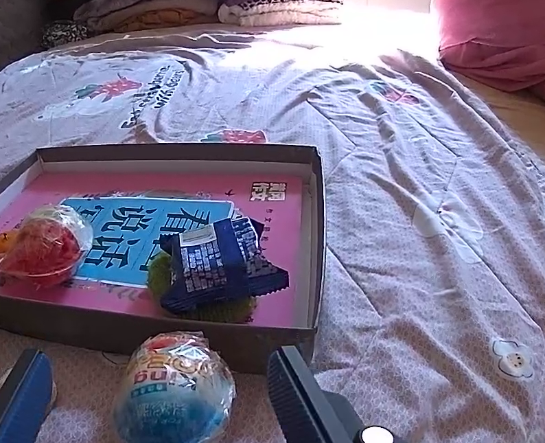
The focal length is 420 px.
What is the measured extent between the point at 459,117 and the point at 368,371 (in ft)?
1.38

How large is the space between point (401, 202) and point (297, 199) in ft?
0.31

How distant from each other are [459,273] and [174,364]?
0.20 metres

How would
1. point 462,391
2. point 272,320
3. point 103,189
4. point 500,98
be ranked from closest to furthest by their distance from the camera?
point 462,391 < point 272,320 < point 103,189 < point 500,98

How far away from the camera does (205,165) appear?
0.40 metres

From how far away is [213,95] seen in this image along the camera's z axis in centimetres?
58.4

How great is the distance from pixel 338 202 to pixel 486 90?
50.7 cm

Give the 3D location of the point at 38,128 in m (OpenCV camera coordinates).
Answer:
(-0.319, -0.137, 0.512)

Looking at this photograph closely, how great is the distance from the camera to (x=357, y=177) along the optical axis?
399 mm

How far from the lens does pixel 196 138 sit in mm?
478

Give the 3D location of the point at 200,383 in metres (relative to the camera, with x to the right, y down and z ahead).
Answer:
(-0.027, 0.066, 0.161)

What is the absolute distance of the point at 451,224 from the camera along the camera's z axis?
0.33 m

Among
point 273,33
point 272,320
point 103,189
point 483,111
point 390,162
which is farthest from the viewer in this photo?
point 273,33

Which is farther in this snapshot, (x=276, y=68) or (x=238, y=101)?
(x=276, y=68)

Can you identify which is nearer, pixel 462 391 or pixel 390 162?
pixel 462 391

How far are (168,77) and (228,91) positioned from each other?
0.423 feet

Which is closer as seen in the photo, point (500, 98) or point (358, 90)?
point (358, 90)

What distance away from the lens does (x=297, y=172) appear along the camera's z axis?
39.1cm

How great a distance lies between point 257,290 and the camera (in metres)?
0.22

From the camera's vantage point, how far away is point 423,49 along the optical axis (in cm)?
78.7

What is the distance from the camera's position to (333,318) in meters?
0.25

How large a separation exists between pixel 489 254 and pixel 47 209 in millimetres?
333

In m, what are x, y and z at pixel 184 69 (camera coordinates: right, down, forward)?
(-0.142, -0.268, 0.693)
